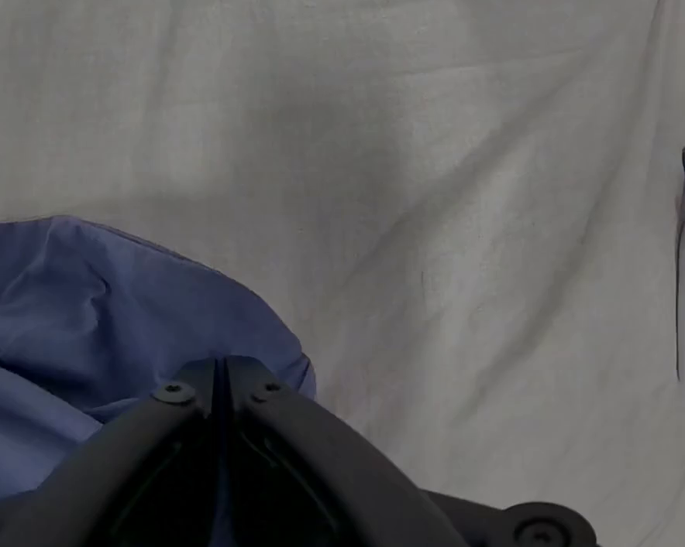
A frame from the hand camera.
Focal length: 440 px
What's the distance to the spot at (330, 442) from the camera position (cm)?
roughly 7.9 centimeters
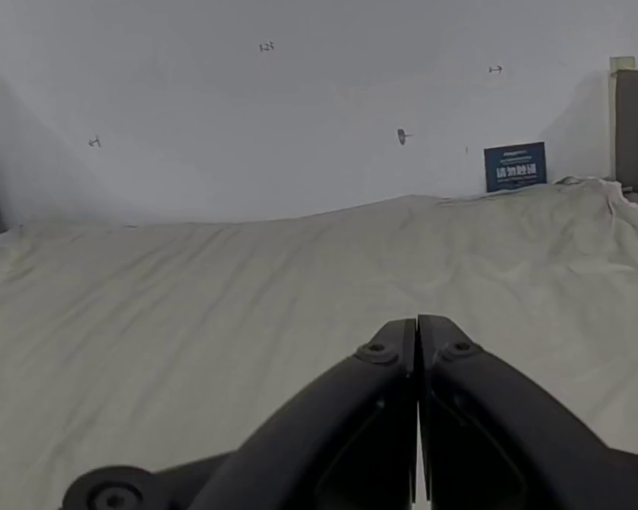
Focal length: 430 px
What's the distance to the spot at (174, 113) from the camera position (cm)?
roughly 119.1 centimeters
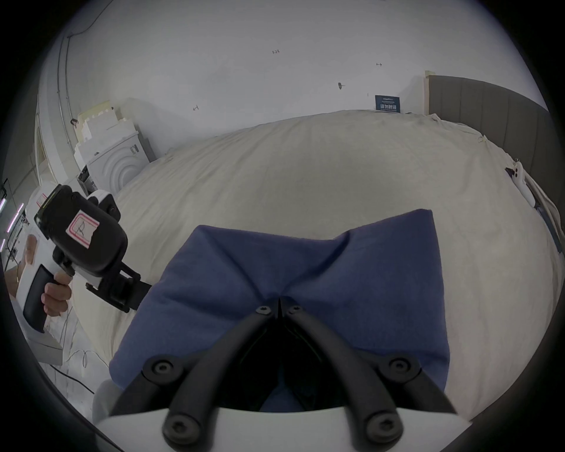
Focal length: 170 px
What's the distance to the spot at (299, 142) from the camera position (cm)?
roughly 38.8 centimeters
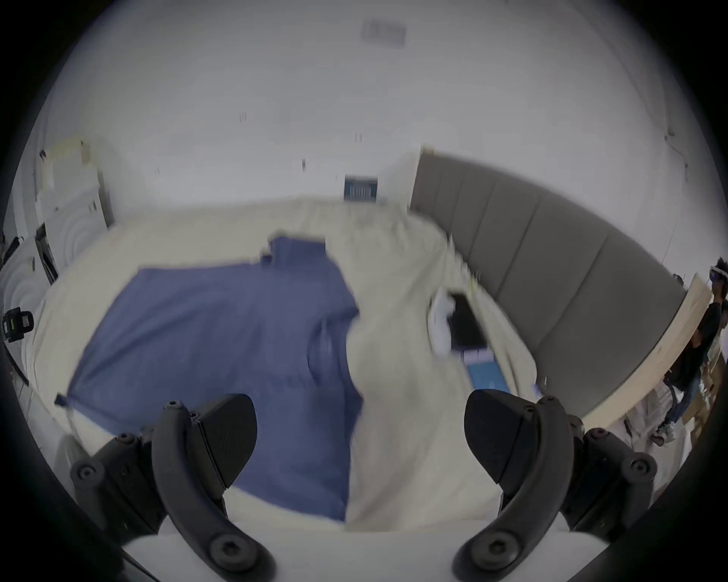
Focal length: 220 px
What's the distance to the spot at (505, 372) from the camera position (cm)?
roughly 32.4 centimeters
